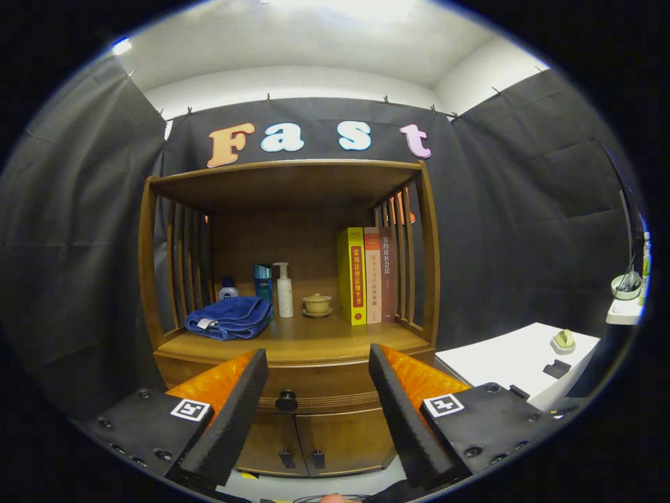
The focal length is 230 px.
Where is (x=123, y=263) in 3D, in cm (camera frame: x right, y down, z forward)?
(-100.3, 5.2, 73.7)

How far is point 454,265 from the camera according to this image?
1.237 metres

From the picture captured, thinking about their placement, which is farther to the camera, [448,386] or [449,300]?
[449,300]

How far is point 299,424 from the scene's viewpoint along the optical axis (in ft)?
1.109

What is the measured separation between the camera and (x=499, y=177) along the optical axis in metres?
1.187

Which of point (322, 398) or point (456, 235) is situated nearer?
point (322, 398)

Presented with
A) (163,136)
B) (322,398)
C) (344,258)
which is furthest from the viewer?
(163,136)

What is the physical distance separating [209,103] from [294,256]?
5.191ft

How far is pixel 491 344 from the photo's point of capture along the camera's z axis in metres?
0.572

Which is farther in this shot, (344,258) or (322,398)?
(344,258)

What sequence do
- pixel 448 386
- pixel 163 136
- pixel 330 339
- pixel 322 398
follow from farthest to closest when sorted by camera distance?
pixel 163 136, pixel 330 339, pixel 322 398, pixel 448 386

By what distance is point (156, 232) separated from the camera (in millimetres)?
952

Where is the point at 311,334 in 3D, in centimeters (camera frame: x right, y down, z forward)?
(-5.2, 22.2, 50.1)

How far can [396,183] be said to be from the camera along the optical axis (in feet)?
1.681

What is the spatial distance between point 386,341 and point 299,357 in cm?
18.5

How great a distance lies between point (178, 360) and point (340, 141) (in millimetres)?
1405

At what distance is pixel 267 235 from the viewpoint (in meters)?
0.722

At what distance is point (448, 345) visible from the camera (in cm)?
119.8

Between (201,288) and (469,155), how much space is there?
1824 millimetres

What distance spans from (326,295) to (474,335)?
117.7 centimetres

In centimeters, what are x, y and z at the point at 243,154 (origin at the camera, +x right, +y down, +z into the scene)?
(-52.3, -65.8, 115.2)

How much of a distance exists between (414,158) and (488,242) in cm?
77.4

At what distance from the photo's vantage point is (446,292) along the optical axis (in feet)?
4.001
